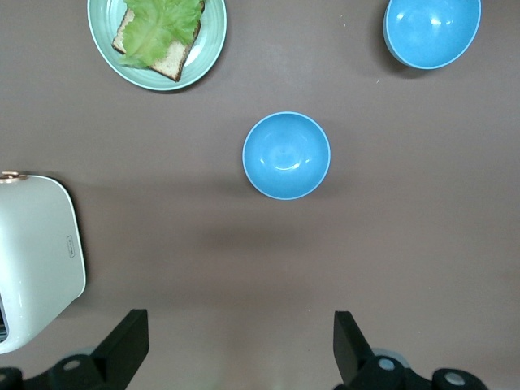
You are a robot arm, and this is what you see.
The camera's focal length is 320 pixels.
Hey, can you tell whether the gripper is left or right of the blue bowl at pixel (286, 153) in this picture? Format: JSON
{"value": "left"}
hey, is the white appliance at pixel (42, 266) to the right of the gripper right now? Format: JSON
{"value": false}
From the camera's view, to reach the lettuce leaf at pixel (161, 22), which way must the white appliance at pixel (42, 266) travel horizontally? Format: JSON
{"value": "right"}
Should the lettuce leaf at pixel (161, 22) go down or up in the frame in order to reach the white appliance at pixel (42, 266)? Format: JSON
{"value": "down"}
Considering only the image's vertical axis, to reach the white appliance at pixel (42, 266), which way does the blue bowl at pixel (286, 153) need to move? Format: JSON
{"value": "down"}
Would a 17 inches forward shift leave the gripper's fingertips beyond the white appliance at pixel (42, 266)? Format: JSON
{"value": true}
